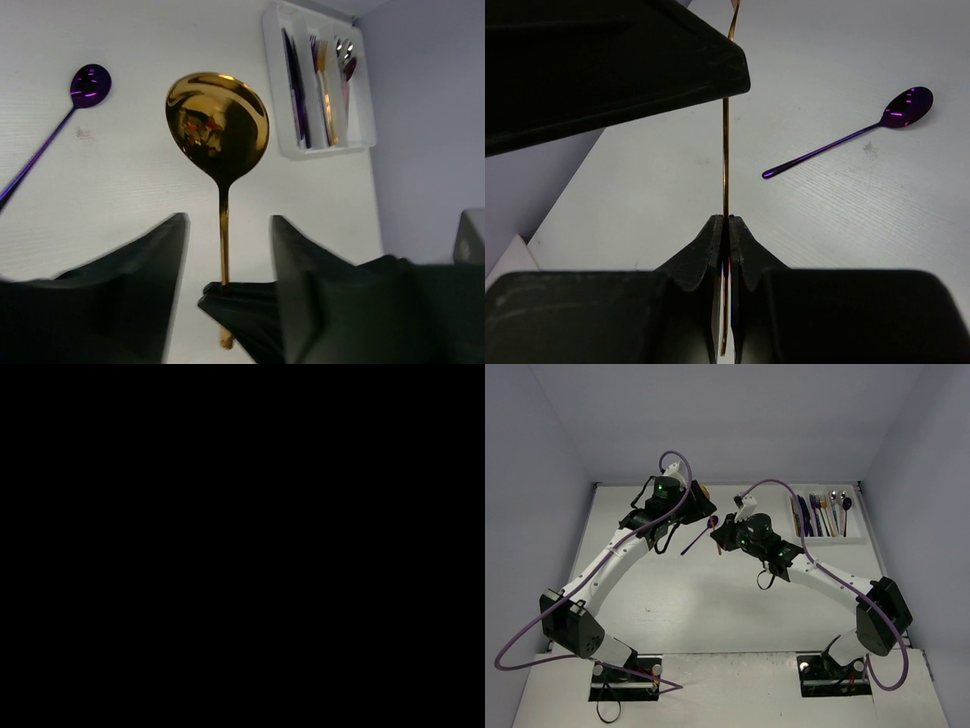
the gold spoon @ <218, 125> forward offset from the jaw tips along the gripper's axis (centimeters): 5
